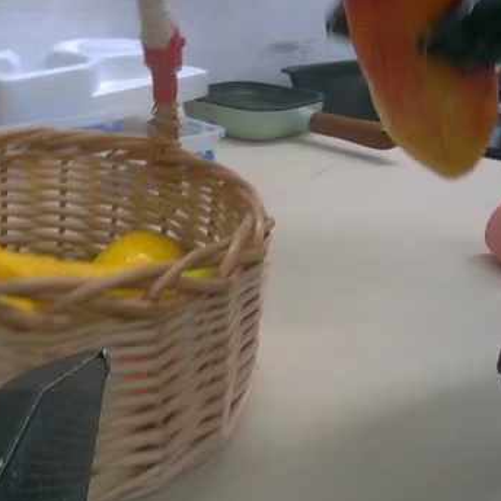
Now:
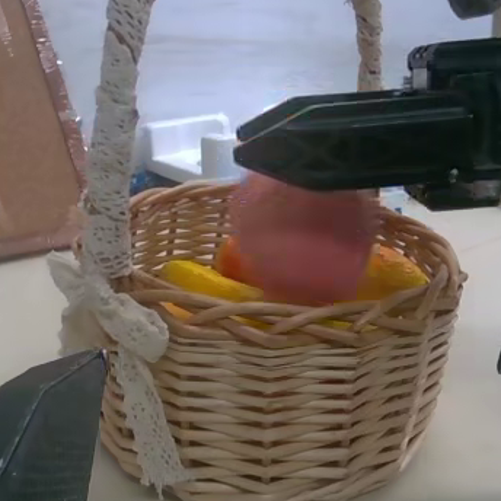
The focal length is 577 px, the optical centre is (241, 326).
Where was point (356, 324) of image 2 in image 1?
[150, 290]
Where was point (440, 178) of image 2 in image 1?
moved
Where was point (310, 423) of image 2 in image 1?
[115, 408]
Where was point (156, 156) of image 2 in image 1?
out of view
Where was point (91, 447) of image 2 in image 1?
on the gripper
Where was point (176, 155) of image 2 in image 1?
out of view
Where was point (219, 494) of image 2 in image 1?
out of view
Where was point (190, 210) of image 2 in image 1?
out of view
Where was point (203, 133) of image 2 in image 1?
out of view
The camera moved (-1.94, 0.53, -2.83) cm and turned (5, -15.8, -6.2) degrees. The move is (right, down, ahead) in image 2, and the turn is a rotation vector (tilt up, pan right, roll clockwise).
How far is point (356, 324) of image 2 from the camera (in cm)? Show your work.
In image 1: (150, 290)
Lens distortion: small
With the camera's turn undone = (150, 290) rotated by (-5, 15.8, 6.2) degrees = (312, 340)
Disparity in x = 312 - 356 = -44 px
Pixels from centre = 312 - 241 = 71 px
Depth = (focal length * move right - pixels from centre * move ahead) / disparity = (577 * (-1.94) - 71 * (-2.83)) / (-44) = (-1119.38 - (-200.93)) / (-44) = -918.45 / (-44) = 20.9 cm
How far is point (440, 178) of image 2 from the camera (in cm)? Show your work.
In image 1: it moved, so can't triangulate
Estimated depth ~ 18.5 cm
